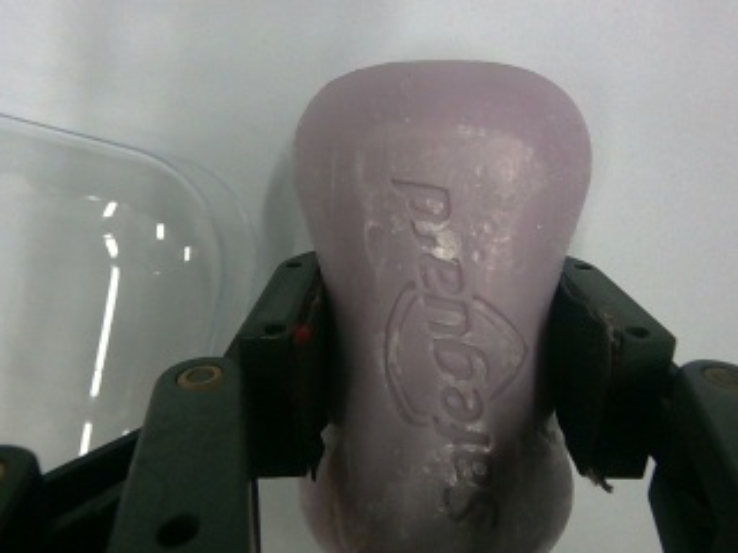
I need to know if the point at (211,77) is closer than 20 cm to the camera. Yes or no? yes
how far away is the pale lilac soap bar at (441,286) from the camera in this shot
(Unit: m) approx. 0.074 m
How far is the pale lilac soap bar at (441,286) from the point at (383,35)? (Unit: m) approx. 0.066 m
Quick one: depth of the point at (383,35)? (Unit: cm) approx. 10.9 cm
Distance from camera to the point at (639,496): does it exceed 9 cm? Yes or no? yes
